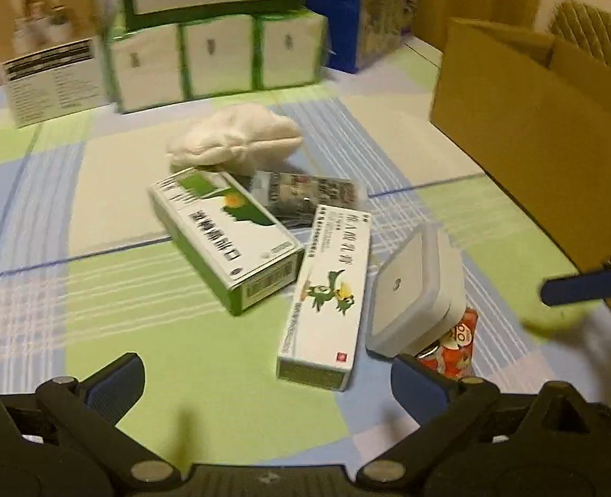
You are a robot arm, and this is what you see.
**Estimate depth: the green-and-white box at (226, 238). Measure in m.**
0.241 m.

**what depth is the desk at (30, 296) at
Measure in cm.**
22.9 cm.

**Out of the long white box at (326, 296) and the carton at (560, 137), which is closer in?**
The long white box.

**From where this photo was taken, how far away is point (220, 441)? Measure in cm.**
18.2 cm.

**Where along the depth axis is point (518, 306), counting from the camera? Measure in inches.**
10.1 in.

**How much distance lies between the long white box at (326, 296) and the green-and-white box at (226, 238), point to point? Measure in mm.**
72 mm.

